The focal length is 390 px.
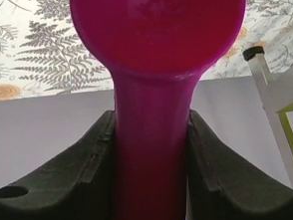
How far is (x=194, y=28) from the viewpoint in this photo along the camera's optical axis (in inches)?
4.13

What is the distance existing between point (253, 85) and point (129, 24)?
0.484m

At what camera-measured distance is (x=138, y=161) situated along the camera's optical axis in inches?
4.47

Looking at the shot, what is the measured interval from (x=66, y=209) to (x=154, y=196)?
5.9cm

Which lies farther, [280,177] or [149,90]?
[280,177]

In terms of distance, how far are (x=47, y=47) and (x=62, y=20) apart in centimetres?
4.5

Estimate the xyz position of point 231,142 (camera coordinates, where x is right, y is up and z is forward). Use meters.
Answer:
(0.113, -0.043, 0.526)

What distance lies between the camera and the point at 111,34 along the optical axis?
10.4 cm

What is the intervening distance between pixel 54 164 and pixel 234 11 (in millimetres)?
62

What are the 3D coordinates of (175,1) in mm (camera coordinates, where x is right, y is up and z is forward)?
(8, 29, 102)

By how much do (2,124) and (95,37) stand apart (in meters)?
0.390

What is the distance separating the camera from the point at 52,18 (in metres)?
0.292

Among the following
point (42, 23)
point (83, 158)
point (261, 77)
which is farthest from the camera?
point (261, 77)

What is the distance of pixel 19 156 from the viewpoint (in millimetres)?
456

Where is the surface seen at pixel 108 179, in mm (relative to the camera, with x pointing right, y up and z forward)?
(-10, -18, 106)

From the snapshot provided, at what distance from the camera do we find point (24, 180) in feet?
0.265

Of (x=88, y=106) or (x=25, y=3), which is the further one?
(x=88, y=106)

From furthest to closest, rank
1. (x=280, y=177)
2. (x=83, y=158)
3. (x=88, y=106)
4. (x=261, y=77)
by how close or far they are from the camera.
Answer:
(x=280, y=177), (x=88, y=106), (x=261, y=77), (x=83, y=158)

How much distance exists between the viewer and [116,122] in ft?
0.378

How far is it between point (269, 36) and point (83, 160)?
13.91 inches

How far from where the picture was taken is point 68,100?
1.594 feet

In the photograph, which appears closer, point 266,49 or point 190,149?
point 190,149

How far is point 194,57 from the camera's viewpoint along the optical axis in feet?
0.348
